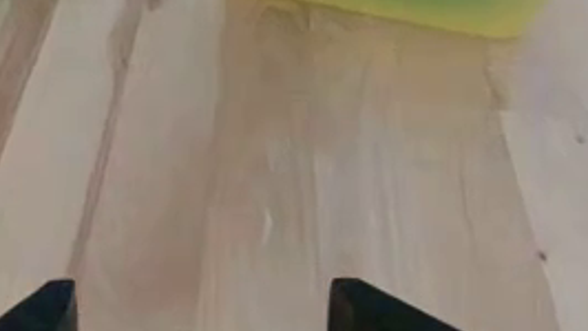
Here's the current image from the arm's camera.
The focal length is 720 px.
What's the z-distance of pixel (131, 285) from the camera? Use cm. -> About 26.7 centimeters.
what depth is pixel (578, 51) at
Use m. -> About 0.432 meters.
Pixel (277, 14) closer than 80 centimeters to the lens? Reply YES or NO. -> YES.
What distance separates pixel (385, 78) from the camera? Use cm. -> About 38.5 centimeters.
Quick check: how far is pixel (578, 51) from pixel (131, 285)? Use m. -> About 0.288 meters.
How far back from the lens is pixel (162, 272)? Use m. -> About 0.275 meters.
